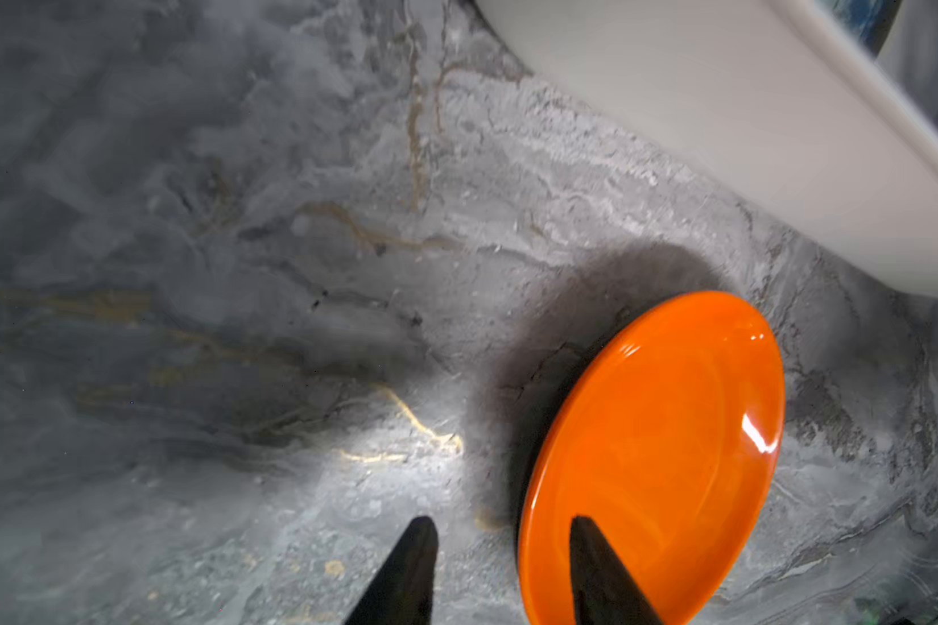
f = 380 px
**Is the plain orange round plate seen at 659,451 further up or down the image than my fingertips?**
Up.

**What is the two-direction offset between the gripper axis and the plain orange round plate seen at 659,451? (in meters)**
0.074 m right / 0.044 m down.

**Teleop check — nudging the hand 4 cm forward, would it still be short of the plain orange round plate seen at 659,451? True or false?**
True.

